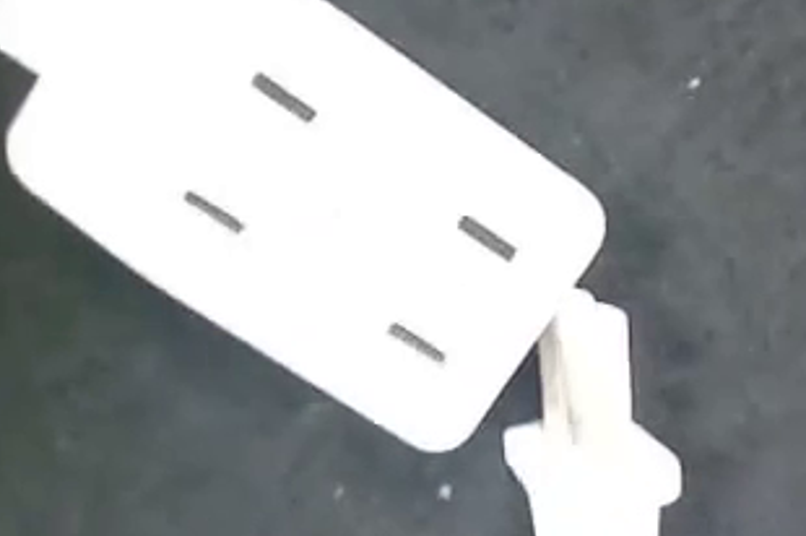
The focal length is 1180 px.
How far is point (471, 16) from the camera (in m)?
0.121
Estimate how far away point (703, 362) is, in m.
0.133
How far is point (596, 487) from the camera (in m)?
0.127
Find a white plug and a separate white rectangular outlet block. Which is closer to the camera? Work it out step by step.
White plug: at (596, 477), depth ~ 12.7 cm
Separate white rectangular outlet block: at (214, 120), depth ~ 10.2 cm
Comparison: 10.2 < 12.7
Closer: separate white rectangular outlet block
